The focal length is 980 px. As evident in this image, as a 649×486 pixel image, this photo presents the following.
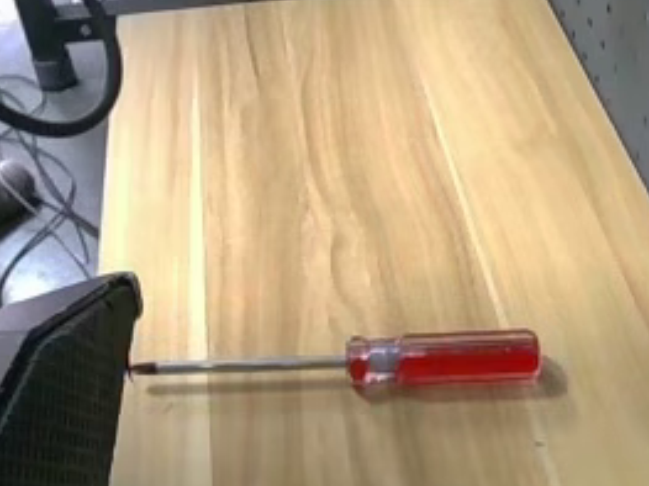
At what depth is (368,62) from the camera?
0.596 metres

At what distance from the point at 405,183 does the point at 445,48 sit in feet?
0.431

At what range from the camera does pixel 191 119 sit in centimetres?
56.2

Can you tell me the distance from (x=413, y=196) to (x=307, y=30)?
6.78 inches

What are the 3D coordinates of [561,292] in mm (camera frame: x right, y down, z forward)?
(111, 23, 453)

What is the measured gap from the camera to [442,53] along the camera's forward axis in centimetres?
59.9

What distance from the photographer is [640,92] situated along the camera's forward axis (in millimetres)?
491

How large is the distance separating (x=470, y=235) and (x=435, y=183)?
4.3cm

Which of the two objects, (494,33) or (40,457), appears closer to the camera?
(40,457)

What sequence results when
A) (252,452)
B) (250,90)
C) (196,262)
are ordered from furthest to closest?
(250,90), (196,262), (252,452)

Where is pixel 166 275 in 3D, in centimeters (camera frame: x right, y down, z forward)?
(-7.6, 1.5, 47.5)

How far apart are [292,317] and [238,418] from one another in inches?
2.31

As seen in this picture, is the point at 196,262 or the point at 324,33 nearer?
the point at 196,262

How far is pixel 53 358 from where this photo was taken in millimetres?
82

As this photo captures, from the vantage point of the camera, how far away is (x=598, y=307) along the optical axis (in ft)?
1.459

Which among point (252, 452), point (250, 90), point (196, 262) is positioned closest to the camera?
point (252, 452)

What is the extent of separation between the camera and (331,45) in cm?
61.1

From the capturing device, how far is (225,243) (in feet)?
1.603

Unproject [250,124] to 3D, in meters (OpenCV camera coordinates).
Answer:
(-0.042, -0.068, 0.556)

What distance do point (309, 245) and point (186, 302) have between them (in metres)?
0.068

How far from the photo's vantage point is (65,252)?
4.585 ft

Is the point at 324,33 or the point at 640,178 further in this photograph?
the point at 324,33
